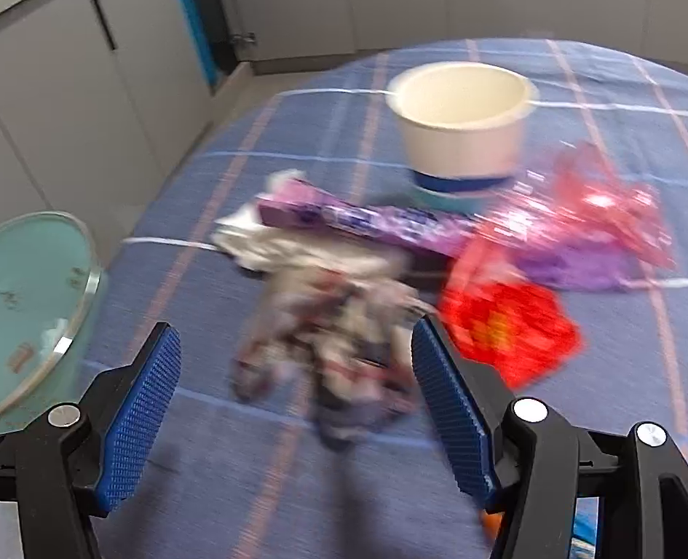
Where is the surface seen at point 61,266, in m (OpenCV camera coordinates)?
(-0.277, -0.005, 0.382)

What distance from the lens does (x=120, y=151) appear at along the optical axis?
1.015 meters

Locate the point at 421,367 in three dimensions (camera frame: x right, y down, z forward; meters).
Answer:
(0.019, 0.022, 0.110)

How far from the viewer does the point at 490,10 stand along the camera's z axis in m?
1.414

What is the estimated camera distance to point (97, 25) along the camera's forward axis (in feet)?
2.710

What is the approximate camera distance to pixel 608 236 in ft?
0.647

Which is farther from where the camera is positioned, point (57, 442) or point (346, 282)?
point (346, 282)

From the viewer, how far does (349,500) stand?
0.540 ft

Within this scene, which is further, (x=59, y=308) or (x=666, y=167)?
(x=59, y=308)

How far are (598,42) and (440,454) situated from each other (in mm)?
1855

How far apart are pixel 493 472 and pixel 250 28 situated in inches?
75.46

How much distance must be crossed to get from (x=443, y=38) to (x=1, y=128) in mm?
1549

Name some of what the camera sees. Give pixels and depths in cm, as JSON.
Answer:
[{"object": "purple wrapper", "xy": [370, 220], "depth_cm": 21.3}, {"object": "pink plastic bag", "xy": [603, 209], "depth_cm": 18.3}, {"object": "paper cup", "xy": [465, 129], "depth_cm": 17.8}, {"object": "crumpled grey wad", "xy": [341, 340], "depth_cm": 18.8}, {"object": "red wrapper", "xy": [509, 325], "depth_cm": 18.3}]

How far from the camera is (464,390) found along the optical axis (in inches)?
3.48

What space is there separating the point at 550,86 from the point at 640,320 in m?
0.239

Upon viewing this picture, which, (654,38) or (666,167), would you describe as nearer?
(666,167)

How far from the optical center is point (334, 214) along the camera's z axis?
21.5 centimetres

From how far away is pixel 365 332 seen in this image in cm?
17.9
